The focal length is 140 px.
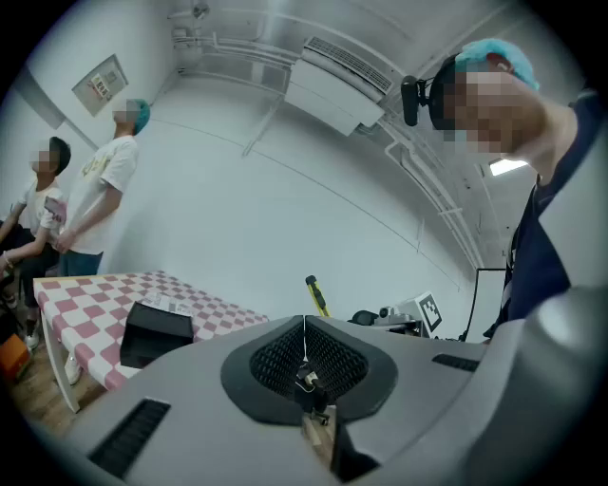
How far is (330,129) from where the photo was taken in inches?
60.73

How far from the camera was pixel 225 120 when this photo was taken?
118.0 cm

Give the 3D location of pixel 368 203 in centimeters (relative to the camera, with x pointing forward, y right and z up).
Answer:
(155.5, 74.9, 46.3)

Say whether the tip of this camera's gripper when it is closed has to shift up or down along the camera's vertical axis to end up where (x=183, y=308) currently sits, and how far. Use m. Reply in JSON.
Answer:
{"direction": "down", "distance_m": 0.284}

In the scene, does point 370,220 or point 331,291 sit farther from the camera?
point 370,220

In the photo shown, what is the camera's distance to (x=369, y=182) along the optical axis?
5.252 ft

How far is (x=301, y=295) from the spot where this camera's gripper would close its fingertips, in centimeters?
119.9

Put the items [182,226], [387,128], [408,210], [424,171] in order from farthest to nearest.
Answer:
1. [408,210]
2. [424,171]
3. [387,128]
4. [182,226]

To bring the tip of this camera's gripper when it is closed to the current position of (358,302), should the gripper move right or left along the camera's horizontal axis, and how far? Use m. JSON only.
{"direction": "right", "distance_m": 0.569}

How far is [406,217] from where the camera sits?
173.9 centimetres

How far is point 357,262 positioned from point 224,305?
50.59 inches

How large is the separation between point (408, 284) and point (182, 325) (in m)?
2.249

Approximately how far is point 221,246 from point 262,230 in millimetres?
369

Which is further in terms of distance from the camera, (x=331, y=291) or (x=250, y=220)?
(x=331, y=291)

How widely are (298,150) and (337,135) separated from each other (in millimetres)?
654

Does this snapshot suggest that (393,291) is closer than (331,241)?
No

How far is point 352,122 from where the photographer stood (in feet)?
4.032

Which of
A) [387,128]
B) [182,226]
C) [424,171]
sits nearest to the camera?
[182,226]

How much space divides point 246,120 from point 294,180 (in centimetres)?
95.0

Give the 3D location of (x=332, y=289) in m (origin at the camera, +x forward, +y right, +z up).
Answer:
(1.323, 0.280, -0.450)

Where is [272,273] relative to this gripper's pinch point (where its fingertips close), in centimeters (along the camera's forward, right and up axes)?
(107.4, -27.5, -20.7)

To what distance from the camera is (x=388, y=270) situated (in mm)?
1548

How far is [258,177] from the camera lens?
123.4 centimetres

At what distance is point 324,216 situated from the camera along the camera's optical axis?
1.374m

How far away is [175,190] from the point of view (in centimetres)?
100.2

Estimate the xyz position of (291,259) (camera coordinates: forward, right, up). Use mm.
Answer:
(1241, -110, -144)

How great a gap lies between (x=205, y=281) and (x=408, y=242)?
2371mm
